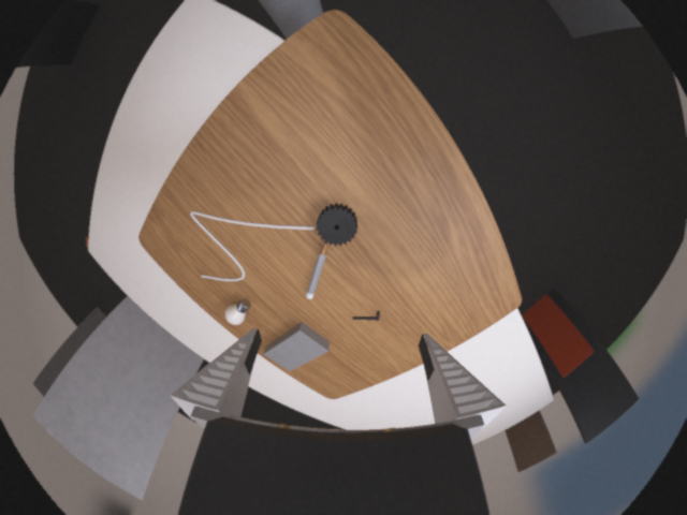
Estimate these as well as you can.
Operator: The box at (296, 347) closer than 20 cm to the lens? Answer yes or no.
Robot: No.
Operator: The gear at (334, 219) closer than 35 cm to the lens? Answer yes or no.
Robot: Yes.
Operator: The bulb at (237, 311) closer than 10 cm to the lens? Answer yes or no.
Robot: No.
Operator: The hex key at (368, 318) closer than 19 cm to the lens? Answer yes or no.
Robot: No.
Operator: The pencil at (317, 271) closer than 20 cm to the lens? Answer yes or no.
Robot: No.
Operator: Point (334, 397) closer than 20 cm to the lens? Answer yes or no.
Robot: No.
